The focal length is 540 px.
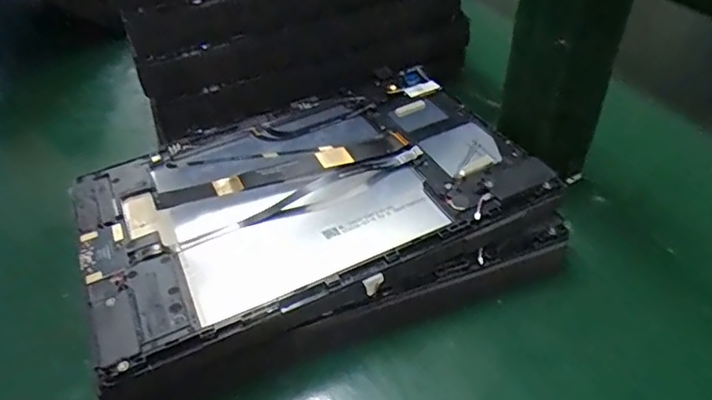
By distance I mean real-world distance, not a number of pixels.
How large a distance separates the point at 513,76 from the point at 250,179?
0.166 meters

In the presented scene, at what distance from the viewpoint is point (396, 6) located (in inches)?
15.58

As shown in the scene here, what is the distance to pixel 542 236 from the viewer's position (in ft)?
0.932

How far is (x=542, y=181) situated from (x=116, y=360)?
0.726 feet

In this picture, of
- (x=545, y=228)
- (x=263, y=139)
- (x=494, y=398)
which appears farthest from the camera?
(x=263, y=139)

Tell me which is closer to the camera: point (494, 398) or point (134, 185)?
point (494, 398)

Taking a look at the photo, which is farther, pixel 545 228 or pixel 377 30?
pixel 377 30

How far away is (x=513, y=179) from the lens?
28.8cm

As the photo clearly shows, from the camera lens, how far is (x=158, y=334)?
0.231 metres

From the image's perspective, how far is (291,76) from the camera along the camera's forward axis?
393 mm

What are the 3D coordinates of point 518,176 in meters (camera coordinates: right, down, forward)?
(0.088, -0.013, 0.290)

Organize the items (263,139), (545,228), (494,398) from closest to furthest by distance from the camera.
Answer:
(494,398) < (545,228) < (263,139)

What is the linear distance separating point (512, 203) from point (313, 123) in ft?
0.453

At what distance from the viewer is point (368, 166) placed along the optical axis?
30.7 cm

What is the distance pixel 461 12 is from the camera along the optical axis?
42.3 cm

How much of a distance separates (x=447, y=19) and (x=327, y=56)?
104mm

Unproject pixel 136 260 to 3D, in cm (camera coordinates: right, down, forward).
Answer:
(-10.8, 3.0, 26.4)

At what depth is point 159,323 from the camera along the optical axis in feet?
0.769

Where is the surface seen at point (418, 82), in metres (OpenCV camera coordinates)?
(0.043, -0.081, 0.370)

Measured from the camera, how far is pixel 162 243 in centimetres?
27.3

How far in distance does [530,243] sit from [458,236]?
1.72 inches

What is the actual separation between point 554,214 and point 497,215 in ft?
0.129

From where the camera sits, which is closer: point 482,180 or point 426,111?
point 482,180
